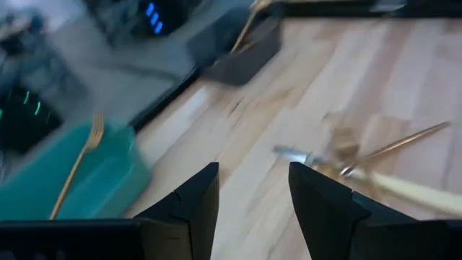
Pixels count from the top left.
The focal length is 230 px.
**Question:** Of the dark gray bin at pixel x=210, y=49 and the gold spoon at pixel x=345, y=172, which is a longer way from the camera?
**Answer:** dark gray bin

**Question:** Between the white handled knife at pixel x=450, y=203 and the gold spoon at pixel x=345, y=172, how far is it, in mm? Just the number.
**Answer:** 98

